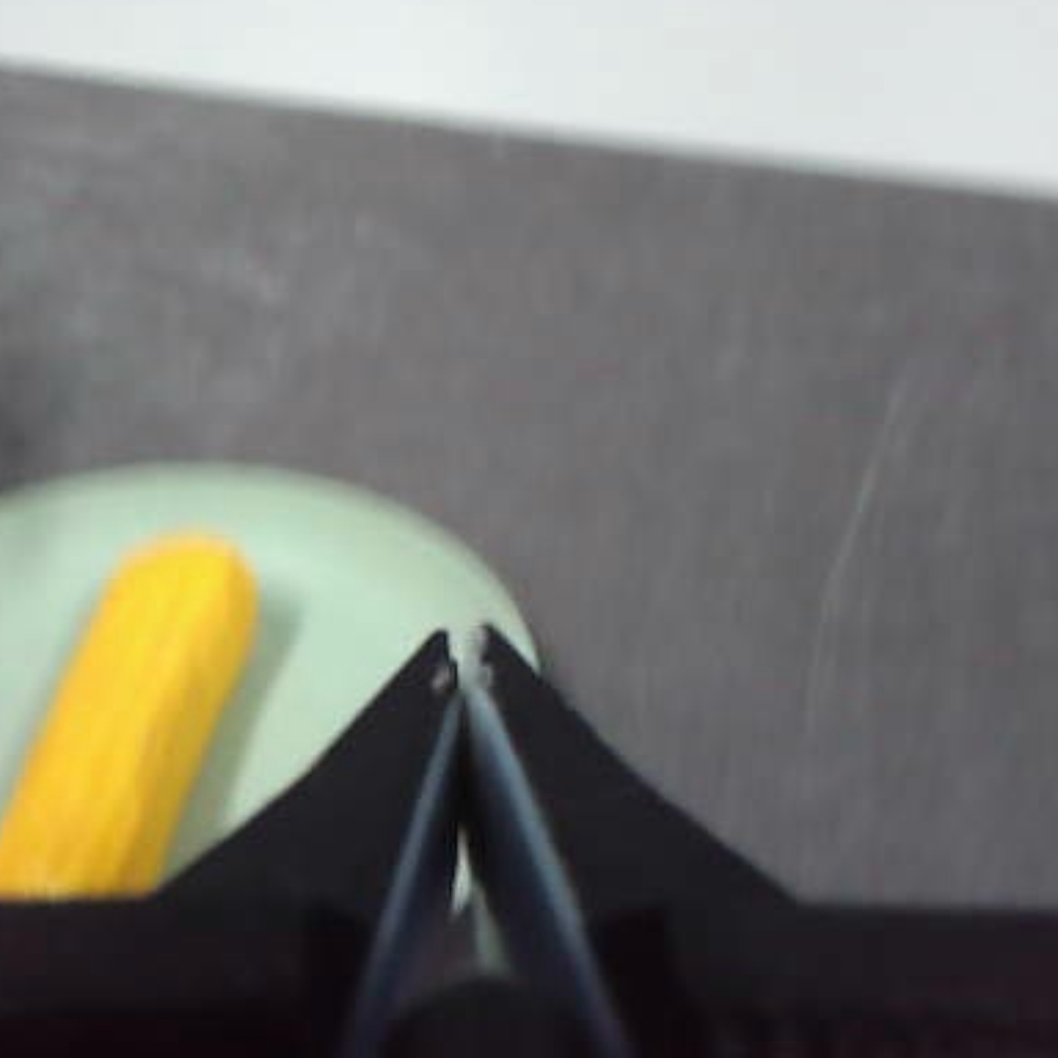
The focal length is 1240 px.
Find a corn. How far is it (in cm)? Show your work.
Position in the image: (108, 770)
Endpoints: (56, 698), (202, 757)
Apparent span = sqrt((202 - 56)**2 + (757 - 698)**2) = 157 px
Real span ~ 3.8 cm
Distance = focal length * real span / apparent span = 1240 * 3.8 / 157 = 30.0 cm
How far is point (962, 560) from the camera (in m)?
0.419
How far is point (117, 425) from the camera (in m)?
0.469
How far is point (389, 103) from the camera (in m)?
0.813
